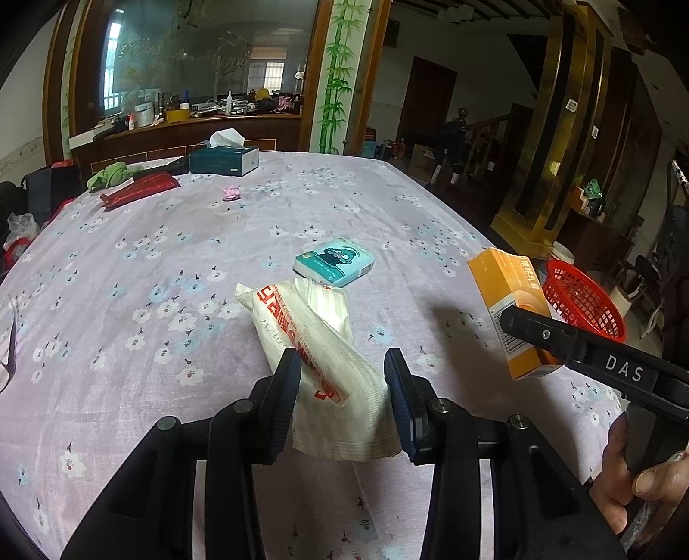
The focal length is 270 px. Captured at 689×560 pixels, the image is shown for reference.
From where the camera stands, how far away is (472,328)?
0.816 feet

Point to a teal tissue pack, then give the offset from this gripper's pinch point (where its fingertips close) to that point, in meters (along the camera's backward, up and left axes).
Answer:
(334, 261), offset (-0.134, 0.060, 0.008)

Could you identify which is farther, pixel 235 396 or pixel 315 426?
pixel 235 396

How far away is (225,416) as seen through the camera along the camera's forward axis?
6.7 cm

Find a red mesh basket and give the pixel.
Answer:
(581, 302)

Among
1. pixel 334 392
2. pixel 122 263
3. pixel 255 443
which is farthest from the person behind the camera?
pixel 122 263

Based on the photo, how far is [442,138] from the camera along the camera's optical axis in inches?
105.95

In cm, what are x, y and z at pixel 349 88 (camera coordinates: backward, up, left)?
(-101.3, 95.0, -3.2)

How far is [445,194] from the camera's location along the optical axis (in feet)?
9.444

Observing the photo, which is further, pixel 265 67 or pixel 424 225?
pixel 265 67

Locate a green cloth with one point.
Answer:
(110, 175)

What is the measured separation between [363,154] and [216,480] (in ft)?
14.775

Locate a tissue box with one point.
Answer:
(224, 160)

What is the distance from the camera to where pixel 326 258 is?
0.267 m

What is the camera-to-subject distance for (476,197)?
2584 mm

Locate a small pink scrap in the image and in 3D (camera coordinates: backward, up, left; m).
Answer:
[231, 192], at (-0.389, 0.155, 0.182)

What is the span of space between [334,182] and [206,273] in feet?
1.195

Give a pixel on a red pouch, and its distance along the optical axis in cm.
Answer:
[142, 190], 37.5 cm

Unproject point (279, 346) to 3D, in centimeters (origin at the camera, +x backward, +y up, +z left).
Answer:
(-12.8, -3.0, 3.2)

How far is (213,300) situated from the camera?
22.7cm

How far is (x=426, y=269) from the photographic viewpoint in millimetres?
320

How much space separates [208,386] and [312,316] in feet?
0.351

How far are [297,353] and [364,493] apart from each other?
3.97 inches
